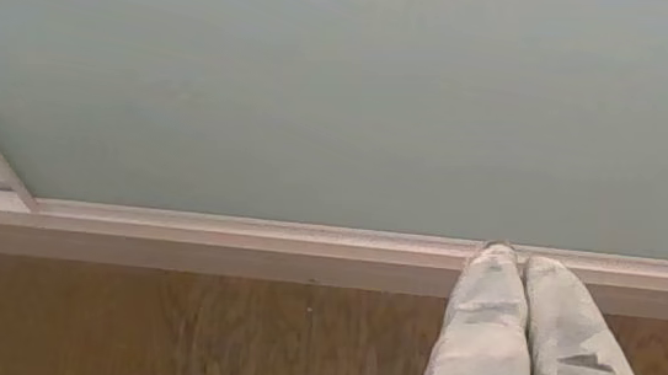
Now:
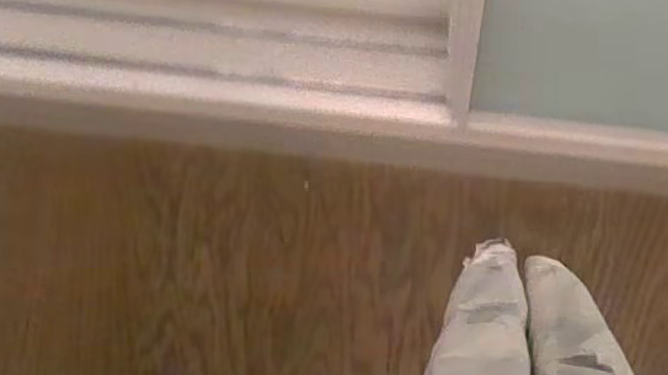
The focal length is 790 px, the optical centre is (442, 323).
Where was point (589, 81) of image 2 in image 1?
[556, 213]
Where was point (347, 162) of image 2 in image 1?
[346, 289]
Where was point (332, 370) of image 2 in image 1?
out of view
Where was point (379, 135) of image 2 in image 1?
[374, 263]
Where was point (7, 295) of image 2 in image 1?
out of view
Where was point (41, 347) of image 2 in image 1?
out of view
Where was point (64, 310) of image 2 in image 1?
out of view
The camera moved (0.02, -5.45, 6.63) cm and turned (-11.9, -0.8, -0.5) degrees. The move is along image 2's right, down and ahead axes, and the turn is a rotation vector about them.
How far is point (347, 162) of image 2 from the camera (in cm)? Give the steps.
Match in image 1: (346, 289)
Lens distortion: small
With the camera's turn undone = (346, 289) rotated by (11.9, 0.8, 0.5) degrees = (355, 120)
Parallax in y = 120 - 162 = -42 px
Pixels from centre = 120 - 323 = -203 px
Depth = (focal length · move down - pixels from centre · move ahead) / parallax = (790 · (-5.45) - (-203) · 6.63) / (-42) = (-4305.5 - (-1345.89)) / (-42) = -2959.61 / (-42) = 70.5 cm
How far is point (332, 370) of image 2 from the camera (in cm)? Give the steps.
Match in image 1: out of view, so can't triangulate
Depth ≈ 66.9 cm
